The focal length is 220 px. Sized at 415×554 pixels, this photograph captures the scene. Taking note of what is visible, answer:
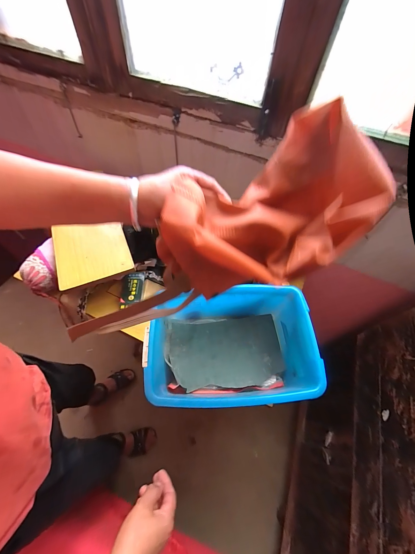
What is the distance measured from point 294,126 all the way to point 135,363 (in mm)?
1225

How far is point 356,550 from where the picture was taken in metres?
0.494

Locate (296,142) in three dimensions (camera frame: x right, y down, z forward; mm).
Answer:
(111, -167, 277)

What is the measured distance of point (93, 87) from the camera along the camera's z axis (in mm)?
581

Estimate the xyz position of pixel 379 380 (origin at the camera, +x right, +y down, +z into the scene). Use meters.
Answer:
(0.469, 0.282, 0.604)

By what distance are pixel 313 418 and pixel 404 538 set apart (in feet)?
1.645

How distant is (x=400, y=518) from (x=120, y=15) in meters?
1.118

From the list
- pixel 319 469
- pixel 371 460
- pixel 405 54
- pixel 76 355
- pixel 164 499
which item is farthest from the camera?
pixel 76 355

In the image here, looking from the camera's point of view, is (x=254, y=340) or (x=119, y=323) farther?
(x=254, y=340)

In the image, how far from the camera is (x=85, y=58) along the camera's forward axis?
524mm

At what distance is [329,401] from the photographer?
848 mm

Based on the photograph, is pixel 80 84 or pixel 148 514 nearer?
pixel 148 514

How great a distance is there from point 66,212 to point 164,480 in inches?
18.30

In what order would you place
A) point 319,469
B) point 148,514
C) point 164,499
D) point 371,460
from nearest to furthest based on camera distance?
point 148,514
point 164,499
point 371,460
point 319,469

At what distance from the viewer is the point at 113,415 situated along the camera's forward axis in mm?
1094

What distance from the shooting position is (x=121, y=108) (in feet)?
1.979

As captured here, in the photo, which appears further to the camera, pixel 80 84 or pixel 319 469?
pixel 319 469

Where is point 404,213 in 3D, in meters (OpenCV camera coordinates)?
(0.437, -0.141, 0.492)

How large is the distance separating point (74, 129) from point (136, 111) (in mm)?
264

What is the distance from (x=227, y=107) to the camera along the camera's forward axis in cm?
49.8

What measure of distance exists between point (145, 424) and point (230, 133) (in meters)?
1.289

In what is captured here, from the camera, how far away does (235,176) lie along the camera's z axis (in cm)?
61.4

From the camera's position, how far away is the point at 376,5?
13.62 inches
